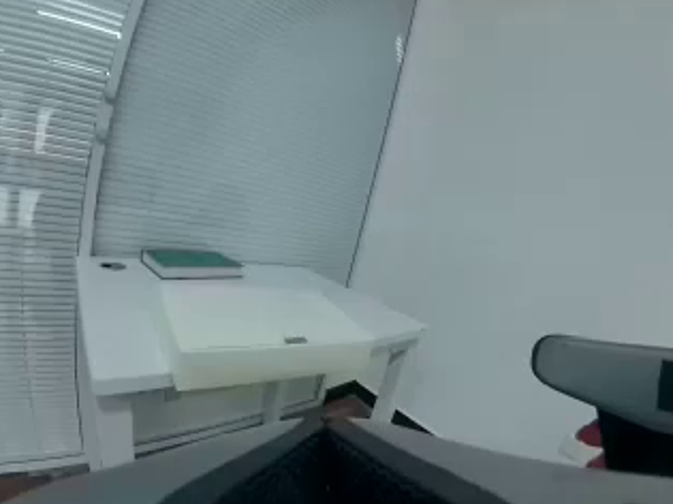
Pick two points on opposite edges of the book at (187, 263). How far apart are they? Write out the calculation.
True size ≈ 27.2 cm
Endpoints: (144, 263), (240, 263)
Size in pixels = 240 - 144 = 96 px
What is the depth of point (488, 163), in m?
1.160
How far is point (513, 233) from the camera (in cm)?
111.4
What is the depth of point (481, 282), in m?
1.185
